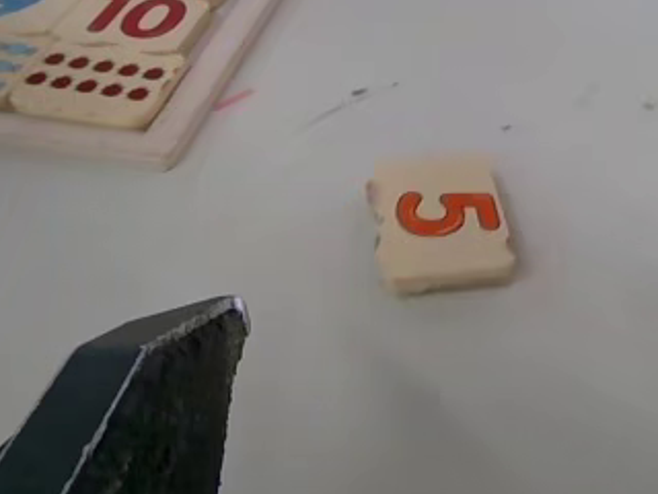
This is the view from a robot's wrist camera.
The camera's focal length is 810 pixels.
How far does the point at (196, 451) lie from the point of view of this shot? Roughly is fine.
9 cm
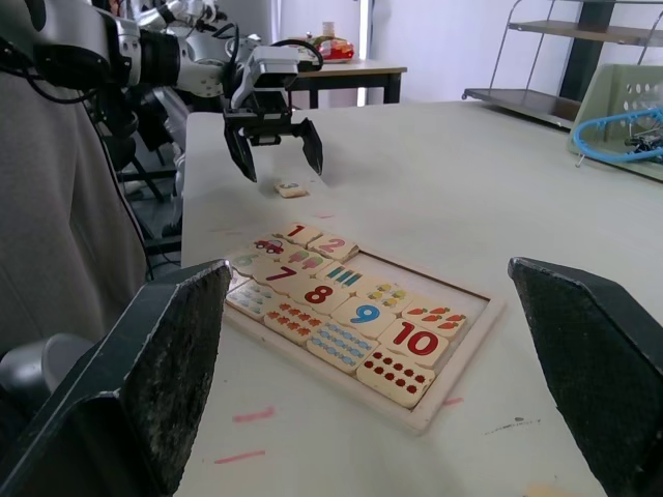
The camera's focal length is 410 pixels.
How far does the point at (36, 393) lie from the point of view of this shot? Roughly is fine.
35 cm
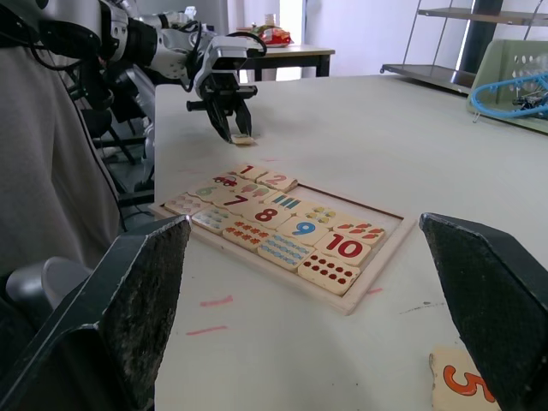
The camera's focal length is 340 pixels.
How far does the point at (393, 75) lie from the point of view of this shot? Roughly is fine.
87 cm
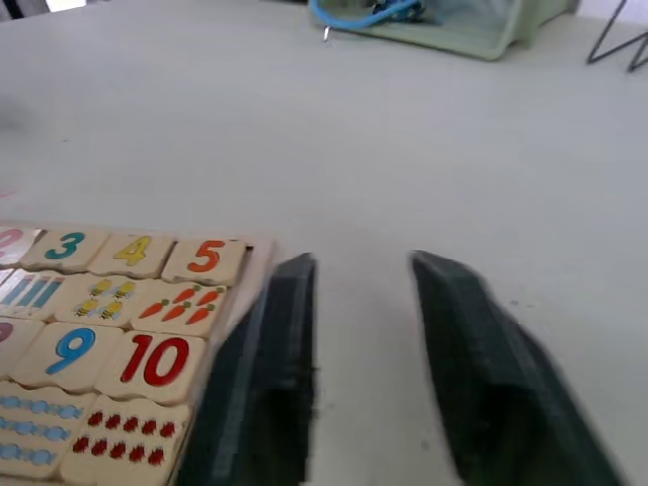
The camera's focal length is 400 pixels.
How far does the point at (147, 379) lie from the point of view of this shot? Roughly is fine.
15 cm
